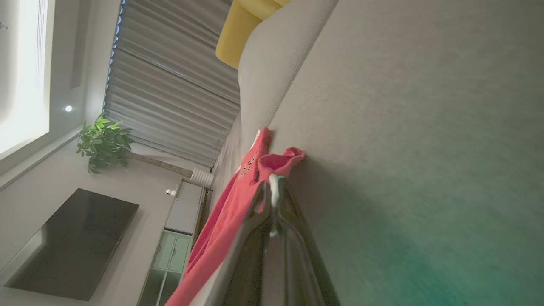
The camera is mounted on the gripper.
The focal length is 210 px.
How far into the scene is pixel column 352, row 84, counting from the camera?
Maybe 0.187 m.
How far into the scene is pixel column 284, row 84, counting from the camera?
Maybe 0.542 m.
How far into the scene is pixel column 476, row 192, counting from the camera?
Maybe 0.090 m.
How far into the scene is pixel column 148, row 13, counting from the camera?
Maybe 2.859 m.
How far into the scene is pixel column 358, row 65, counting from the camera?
Maybe 0.191 m.
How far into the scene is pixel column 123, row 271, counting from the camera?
Maybe 2.063 m.
